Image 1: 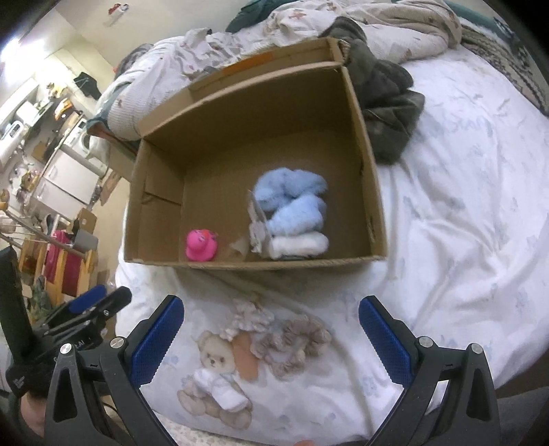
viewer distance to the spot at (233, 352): 21.2 centimeters.
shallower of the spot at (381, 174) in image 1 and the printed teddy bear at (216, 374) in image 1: The printed teddy bear at (216, 374) in image 1.
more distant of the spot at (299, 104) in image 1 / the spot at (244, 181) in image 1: The spot at (244, 181) in image 1.
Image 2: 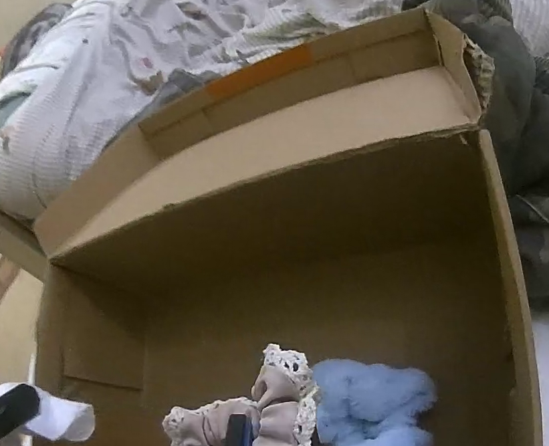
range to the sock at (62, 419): 17.7 centimeters.
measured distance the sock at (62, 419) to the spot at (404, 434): 17.6 centimeters.
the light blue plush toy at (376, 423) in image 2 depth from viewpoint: 18.4 centimeters.
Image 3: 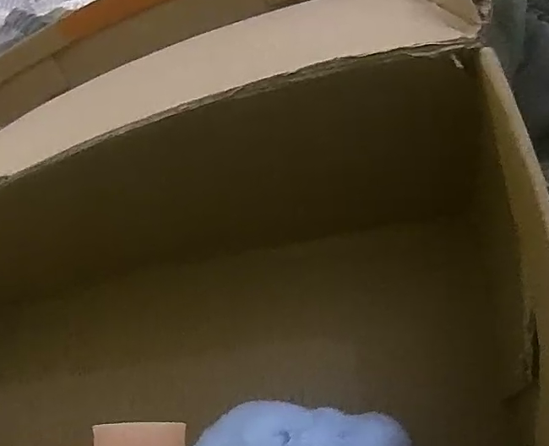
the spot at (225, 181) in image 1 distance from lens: 29.7 centimeters.
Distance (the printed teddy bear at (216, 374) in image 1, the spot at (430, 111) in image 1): 49.4 centimeters.
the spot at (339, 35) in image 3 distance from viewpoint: 16.3 centimeters.
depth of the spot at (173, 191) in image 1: 30.6 centimeters.
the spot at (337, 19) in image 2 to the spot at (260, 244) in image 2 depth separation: 13.7 centimeters.
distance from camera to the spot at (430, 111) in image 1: 22.7 centimeters.
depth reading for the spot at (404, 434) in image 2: 16.6 centimeters.
